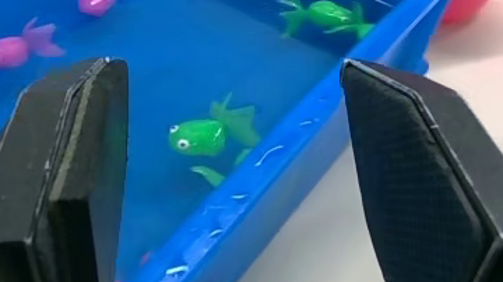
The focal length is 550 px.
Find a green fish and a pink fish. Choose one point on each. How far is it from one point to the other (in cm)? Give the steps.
Green fish: pixel (331, 17), depth ~ 29.0 cm
Pink fish: pixel (11, 52), depth ~ 24.5 cm
Gap across the image ~ 15.6 cm
Depth gap = 29.0 - 24.5 = 4.5 cm
Straight-line distance = sqrt(gap across the image**2 + depth gap**2) = sqrt(15.6**2 + 4.5**2) = 16.2 cm
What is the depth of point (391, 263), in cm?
7.6
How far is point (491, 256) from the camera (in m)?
0.06
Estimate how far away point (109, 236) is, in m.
0.07
